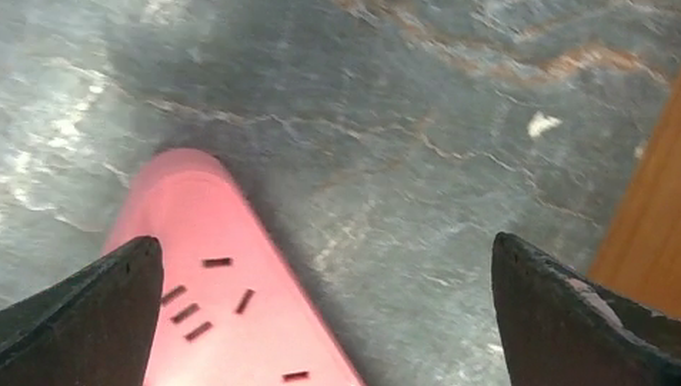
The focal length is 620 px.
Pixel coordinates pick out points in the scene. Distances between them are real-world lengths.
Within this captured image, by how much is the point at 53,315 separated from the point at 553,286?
84 mm

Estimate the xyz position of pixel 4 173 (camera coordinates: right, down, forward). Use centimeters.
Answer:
(-9.6, -0.6, 17.5)

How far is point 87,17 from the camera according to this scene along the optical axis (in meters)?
0.165

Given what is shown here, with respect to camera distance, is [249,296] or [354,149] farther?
[354,149]

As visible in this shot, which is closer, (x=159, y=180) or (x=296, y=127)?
(x=159, y=180)

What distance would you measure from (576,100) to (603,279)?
0.062m

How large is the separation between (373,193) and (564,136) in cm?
6.5

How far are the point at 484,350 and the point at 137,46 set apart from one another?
154mm

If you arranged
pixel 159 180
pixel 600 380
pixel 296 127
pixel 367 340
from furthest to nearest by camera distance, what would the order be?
pixel 367 340
pixel 296 127
pixel 159 180
pixel 600 380

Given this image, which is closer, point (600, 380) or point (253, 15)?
point (600, 380)

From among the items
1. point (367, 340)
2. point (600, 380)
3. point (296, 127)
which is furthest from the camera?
point (367, 340)

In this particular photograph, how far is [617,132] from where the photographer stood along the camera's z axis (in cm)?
20.4

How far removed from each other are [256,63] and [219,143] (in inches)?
1.03

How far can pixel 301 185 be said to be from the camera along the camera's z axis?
7.53 inches

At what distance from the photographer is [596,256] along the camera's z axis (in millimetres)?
217

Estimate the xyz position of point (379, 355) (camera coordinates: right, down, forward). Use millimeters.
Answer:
(13, 56, 216)

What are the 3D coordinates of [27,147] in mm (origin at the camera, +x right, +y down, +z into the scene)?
(-89, -13, 174)

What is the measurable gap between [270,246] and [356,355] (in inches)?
2.66

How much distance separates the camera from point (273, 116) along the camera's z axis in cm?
18.3

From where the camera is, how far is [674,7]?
19.3 centimetres

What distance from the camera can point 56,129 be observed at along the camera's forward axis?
173 millimetres

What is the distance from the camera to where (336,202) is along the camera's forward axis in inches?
7.67

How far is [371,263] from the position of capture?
20.4 centimetres
